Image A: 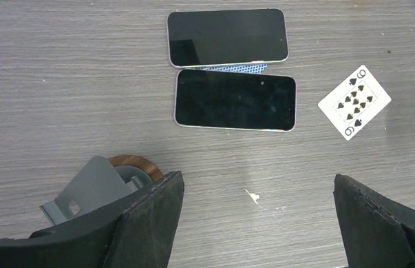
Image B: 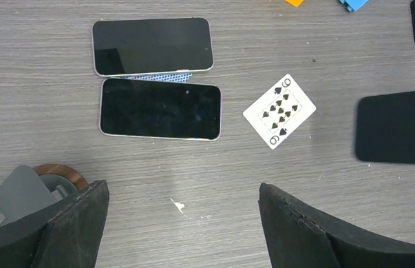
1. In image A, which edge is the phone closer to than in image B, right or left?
right
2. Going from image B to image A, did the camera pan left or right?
left
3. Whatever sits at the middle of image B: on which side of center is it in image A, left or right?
right
